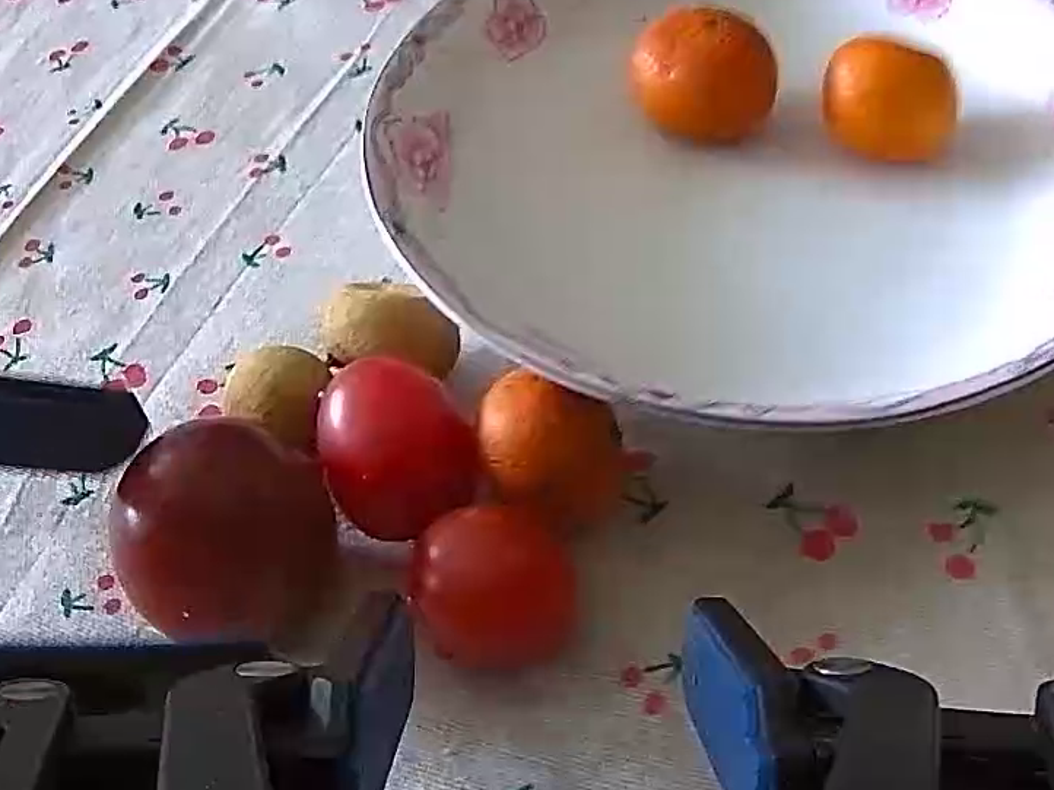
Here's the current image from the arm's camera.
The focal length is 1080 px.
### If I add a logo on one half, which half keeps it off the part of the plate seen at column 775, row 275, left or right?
left

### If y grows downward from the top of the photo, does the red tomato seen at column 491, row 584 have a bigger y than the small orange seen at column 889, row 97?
yes

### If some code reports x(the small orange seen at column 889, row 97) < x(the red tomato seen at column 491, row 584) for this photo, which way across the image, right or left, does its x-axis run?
left

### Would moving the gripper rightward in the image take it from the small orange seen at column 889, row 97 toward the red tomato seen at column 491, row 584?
no

